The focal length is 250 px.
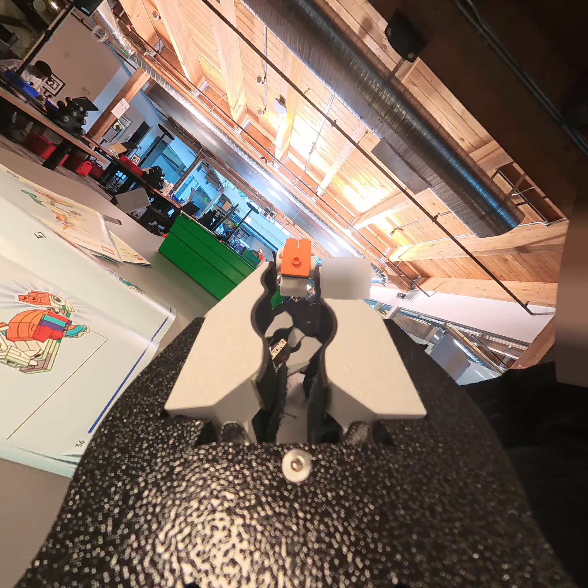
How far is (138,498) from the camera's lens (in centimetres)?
4.5

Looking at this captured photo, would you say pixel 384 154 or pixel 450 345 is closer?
pixel 384 154

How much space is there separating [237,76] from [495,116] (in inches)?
175.23

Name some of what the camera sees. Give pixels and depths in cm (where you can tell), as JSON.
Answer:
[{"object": "wooden ceiling", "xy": [350, 127]}, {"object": "green bin", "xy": [203, 254], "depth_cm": 52.9}]

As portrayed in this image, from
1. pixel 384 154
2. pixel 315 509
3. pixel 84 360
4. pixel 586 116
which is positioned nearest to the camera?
pixel 315 509

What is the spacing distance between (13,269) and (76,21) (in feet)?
26.293

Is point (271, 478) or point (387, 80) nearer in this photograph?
point (271, 478)

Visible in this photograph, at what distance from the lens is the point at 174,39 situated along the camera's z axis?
14.336 ft

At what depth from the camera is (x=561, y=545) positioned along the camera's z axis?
6.23 inches

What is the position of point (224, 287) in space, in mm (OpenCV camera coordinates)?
(-148, -15, 530)

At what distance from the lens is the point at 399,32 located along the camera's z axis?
5.670ft

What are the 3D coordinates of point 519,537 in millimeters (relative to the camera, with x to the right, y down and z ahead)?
(40, 43, 44)

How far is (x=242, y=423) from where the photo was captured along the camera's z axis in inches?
2.79

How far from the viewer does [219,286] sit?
53.1 cm

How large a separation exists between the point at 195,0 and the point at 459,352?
21.935 feet

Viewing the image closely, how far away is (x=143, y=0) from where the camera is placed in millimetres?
4561

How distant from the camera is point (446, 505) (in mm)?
45

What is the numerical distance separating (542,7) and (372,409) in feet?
9.895
